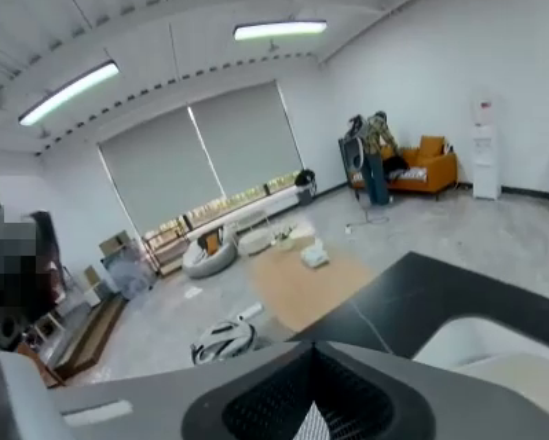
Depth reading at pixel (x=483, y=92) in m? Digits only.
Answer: 1.42
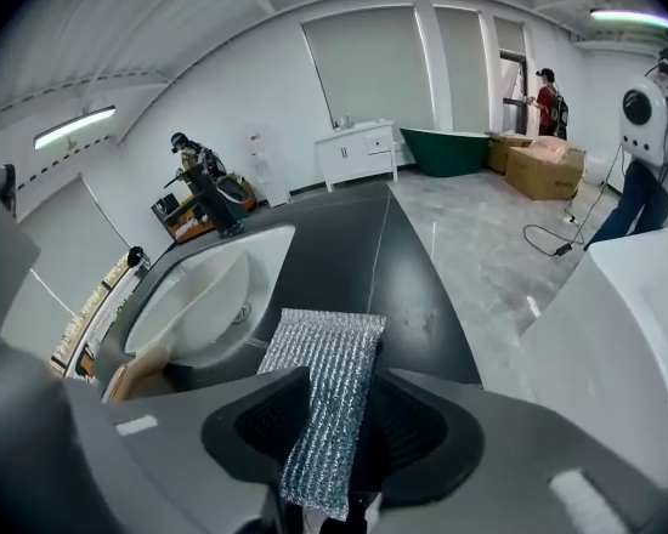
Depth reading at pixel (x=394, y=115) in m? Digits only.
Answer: 2.28
